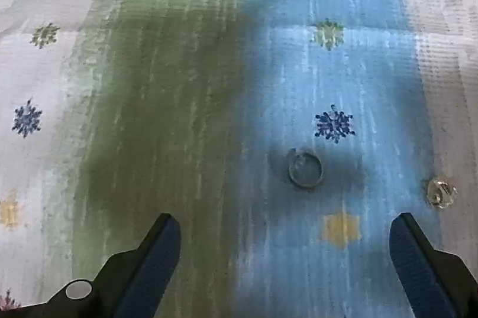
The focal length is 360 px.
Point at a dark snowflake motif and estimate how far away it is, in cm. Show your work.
Location: (332, 124)
Edge pixels: (334, 143), (335, 107)
Span in the image = sqrt((335 - 334)**2 + (143 - 107)**2) = 36 px
Physical span ~ 2.1 cm
Distance = focal length * physical span / span in the image = 360 * 2.1 / 36 = 21.0 cm
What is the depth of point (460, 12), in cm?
24.0
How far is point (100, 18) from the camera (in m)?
0.21
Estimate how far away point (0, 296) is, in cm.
14.2
